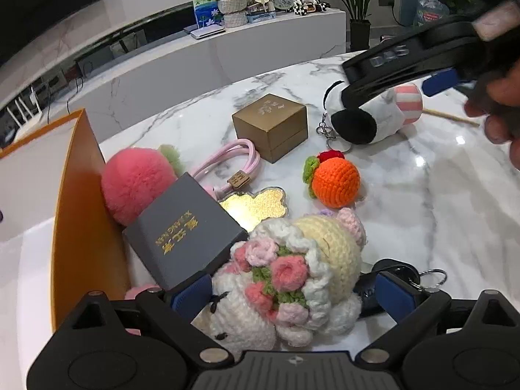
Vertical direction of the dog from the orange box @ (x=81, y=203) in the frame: up
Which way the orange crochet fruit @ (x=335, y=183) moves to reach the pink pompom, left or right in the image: left.
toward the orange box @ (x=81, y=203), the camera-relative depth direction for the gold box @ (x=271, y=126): closer
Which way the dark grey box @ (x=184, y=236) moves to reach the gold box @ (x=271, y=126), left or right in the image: right.
